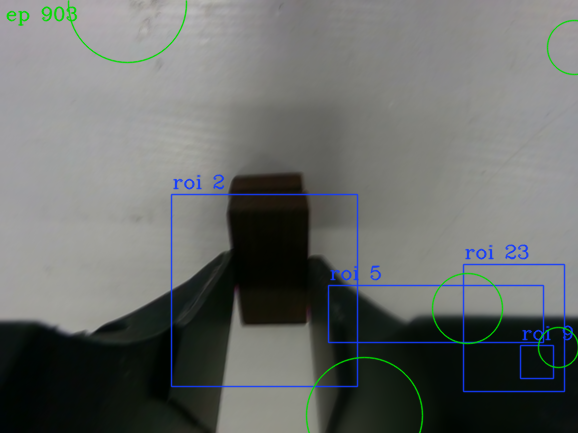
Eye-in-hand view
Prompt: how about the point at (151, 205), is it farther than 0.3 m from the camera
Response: nope

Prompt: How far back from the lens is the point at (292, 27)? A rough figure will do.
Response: 0.12 m

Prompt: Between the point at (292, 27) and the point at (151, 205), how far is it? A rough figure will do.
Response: 0.09 m

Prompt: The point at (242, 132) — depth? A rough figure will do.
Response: 0.14 m

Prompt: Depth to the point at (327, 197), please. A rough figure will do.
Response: 0.16 m

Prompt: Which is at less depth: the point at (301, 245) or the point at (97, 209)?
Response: the point at (301, 245)

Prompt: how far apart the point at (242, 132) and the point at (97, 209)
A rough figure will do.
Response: 0.08 m

